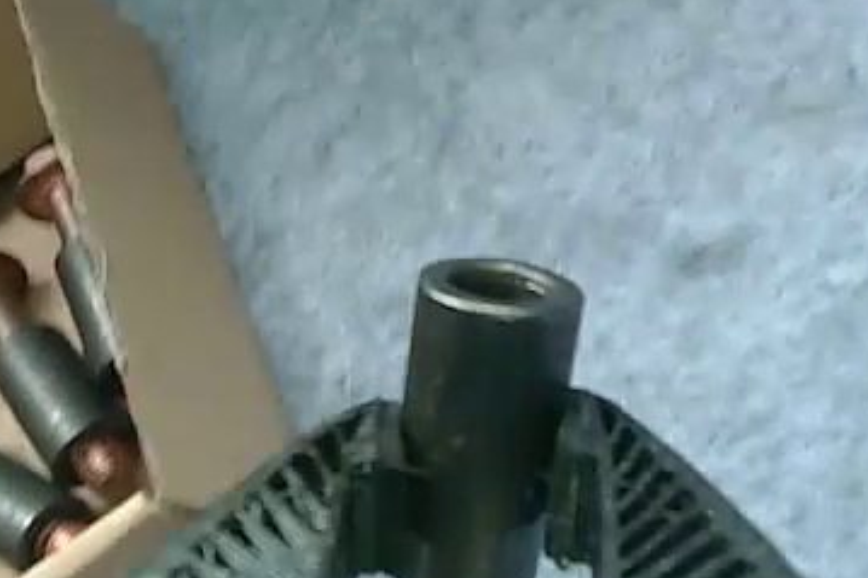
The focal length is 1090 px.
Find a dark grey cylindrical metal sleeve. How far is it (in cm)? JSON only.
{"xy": [484, 390], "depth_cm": 11.2}
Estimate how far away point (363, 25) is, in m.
0.257
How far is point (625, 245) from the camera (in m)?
0.209
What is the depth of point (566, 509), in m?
0.115
